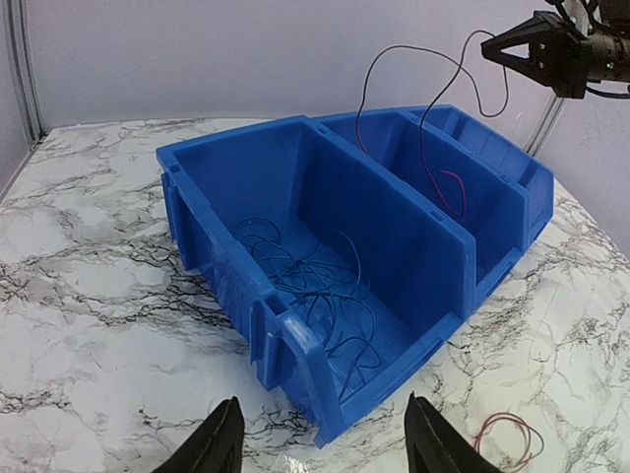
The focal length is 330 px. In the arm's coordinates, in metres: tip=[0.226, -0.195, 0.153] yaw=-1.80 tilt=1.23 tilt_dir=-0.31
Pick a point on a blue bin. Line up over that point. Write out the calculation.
Blue bin: at (293, 172)
Where the gripper would land: (281, 468)
Offset right in the picture ≈ -0.011 m, ignoring height (the point only appears right of the landing spot because of the viewpoint)
Offset up in the picture ≈ 0.270 m
Picture right, in the arm's axes = (cos(yaw), sin(yaw)) = (cos(-1.80), sin(-1.80)) = (-0.227, -0.974)
Picture up, in the arm's axes = (-sin(yaw), cos(yaw)) = (0.974, -0.227)
Move = offset right · picture right + offset up · picture up = -0.011 · (-0.227, -0.974) + 0.270 · (0.974, -0.227) = (0.265, -0.051) m
New position = tip + move = (0.226, -0.195) + (0.265, -0.051) = (0.491, -0.246) m
Length of the move = √(0.265² + (-0.051)²) = 0.270 m
Lined up before the move (within 0.02 m)? 0.270 ≥ 0.02, so no
